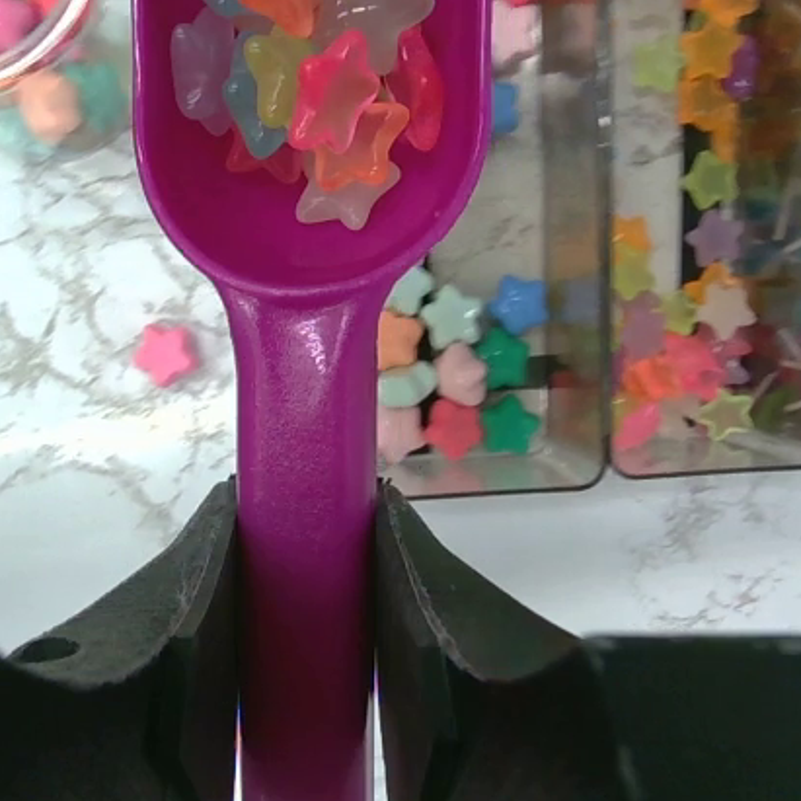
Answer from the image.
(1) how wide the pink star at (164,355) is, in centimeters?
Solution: 2.3 cm.
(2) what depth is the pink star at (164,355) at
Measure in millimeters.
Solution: 285 mm.
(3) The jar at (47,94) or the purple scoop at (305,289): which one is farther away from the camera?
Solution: The jar.
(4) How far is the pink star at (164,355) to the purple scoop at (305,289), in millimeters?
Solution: 184 mm.
